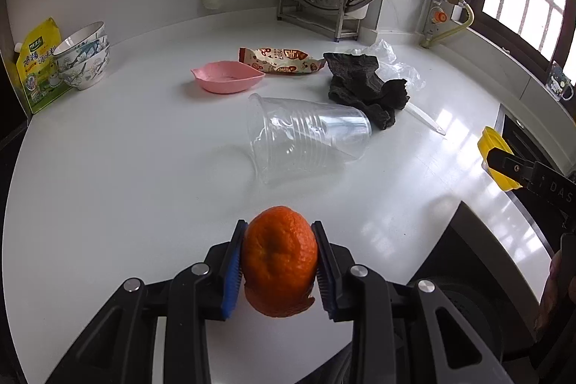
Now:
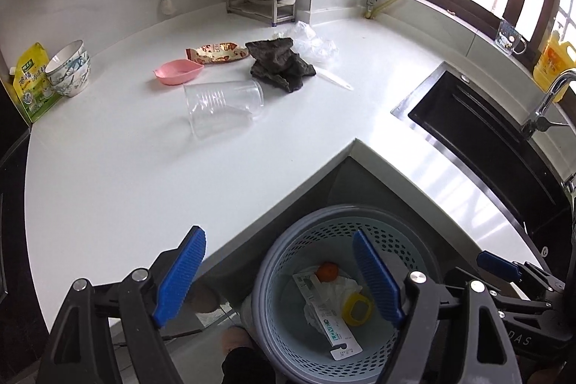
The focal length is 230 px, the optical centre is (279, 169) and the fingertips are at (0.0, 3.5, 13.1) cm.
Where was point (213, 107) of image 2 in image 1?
[297, 138]
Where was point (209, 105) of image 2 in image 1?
[294, 134]
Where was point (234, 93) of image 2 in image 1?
[336, 121]
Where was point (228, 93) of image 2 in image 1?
[329, 120]
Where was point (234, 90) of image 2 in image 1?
[334, 117]
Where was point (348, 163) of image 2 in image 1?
[448, 234]
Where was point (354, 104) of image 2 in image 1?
[451, 154]
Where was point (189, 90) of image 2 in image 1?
[269, 105]
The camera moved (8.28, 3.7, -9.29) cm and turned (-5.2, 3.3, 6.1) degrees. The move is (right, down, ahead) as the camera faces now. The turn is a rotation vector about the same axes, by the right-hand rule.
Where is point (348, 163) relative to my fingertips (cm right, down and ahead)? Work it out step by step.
Match in image 1: (448, 234)
Lens distortion: too large to triangulate
Estimated depth ≈ 34.8 cm
Right of the camera ≈ 10.8 cm
Down from the camera ≈ -0.9 cm
From the fingertips = (right, down, depth) - fingertips = (10.8, -0.9, 34.8) - (0.0, 3.5, 13.1) = (10.8, -4.4, 21.7) cm
Would closing now pinch that exact spot? no
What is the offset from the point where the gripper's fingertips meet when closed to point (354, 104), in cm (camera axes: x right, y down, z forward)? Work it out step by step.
Match in image 1: (451, 154)
Lens distortion: too large to triangulate
Estimated depth ≈ 33.2 cm
Right of the camera ≈ 11.7 cm
Down from the camera ≈ -10.0 cm
From the fingertips = (right, down, depth) - fingertips = (11.7, -10.0, 33.2) - (0.0, 3.5, 13.1) = (11.7, -13.5, 20.1) cm
Would closing now pinch that exact spot? no
